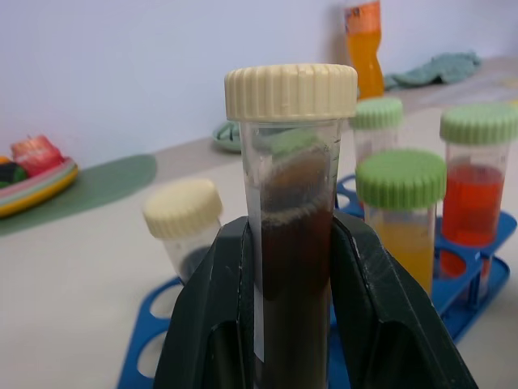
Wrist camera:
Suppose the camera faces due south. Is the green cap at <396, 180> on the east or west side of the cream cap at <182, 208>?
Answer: west
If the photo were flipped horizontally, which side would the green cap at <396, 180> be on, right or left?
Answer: left
